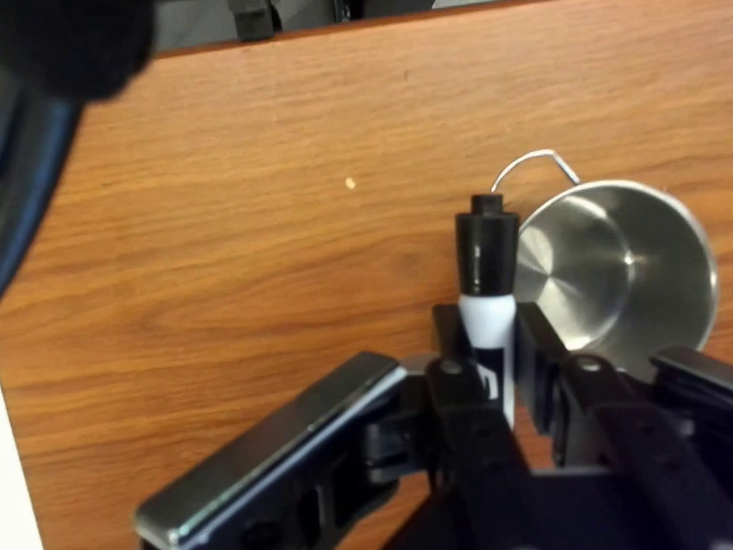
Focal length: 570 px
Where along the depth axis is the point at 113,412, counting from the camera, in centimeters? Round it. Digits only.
30

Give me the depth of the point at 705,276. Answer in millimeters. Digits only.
234

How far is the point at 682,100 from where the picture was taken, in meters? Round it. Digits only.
0.29

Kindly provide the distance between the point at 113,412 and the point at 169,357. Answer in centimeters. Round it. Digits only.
4

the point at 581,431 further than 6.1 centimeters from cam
yes

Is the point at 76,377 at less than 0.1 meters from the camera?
no

